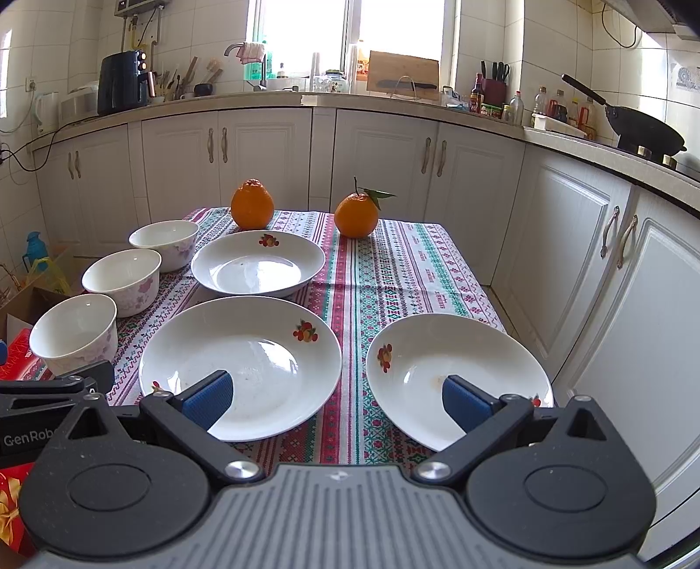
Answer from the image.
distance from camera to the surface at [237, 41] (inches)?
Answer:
The surface at [237, 41] sits 49.2 in from the camera.
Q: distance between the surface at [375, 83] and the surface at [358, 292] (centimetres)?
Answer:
Taking depth into account, the surface at [375, 83] and the surface at [358, 292] are 136.4 cm apart.
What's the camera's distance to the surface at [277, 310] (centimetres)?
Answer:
Seen from the camera, the surface at [277, 310] lies at a depth of 34.1 cm.
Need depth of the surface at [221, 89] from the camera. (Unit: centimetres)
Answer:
The distance from the camera to the surface at [221, 89] is 138.6 cm.
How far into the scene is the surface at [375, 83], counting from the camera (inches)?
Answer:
Seen from the camera, the surface at [375, 83] lies at a depth of 51.6 in.
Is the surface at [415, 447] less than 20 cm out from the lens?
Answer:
no
